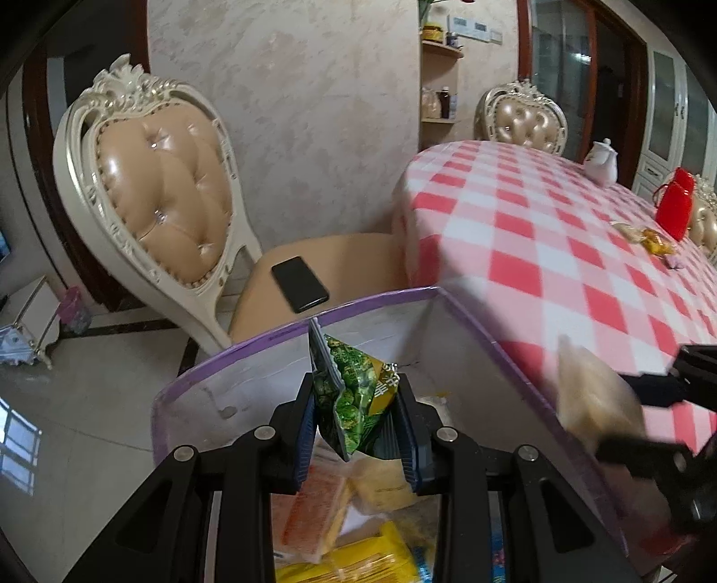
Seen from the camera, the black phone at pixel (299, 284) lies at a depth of 57.1cm.
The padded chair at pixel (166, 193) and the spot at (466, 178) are 49.7cm apart.
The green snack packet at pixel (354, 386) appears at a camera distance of 9.6cm.
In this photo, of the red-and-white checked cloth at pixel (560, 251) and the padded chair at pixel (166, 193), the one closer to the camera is the red-and-white checked cloth.
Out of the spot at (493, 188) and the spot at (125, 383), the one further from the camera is the spot at (125, 383).
